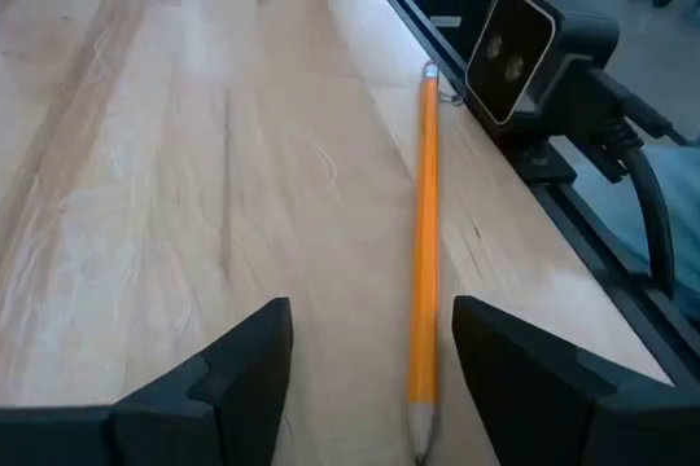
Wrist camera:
The forward distance from the fingertips along the approach axis to the orange pencil seen at <425, 233> is 0.023m.
The lateral move that lines the hand up with the orange pencil seen at <425, 233> is 0.019m to the right.
